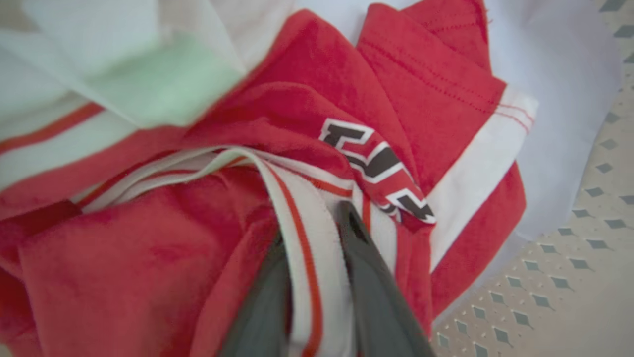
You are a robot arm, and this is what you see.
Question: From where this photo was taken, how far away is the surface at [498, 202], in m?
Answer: Maybe 0.112 metres.

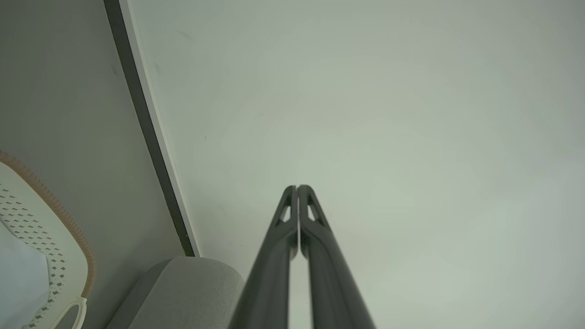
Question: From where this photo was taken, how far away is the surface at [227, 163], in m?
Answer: Maybe 0.733 metres.

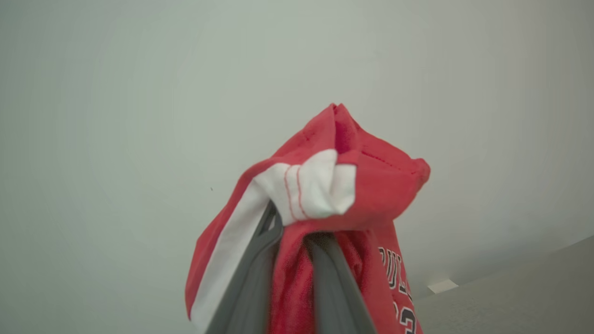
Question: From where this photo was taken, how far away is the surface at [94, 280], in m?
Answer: Maybe 0.500 metres.

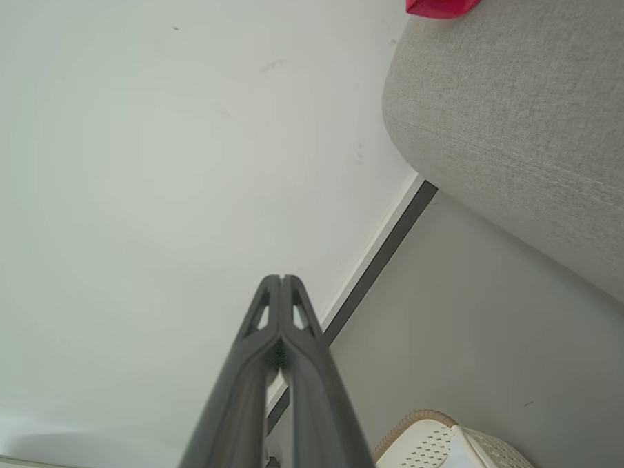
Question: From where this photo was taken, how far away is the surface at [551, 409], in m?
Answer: Maybe 0.429 metres.

